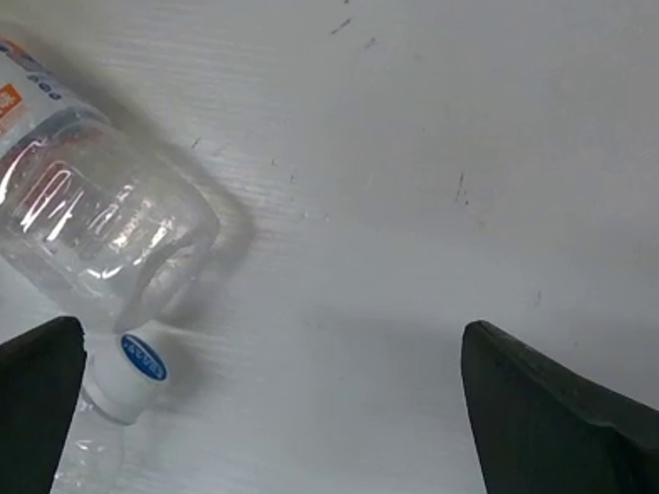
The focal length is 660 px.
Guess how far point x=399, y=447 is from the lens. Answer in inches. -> The depth is 11.0 inches.
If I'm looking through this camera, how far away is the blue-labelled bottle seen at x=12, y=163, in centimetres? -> 23.3 centimetres.
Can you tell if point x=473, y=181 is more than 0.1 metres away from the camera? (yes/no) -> Yes
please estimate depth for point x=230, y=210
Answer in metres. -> It's roughly 0.288 metres from the lens.
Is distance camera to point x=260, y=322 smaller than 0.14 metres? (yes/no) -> No
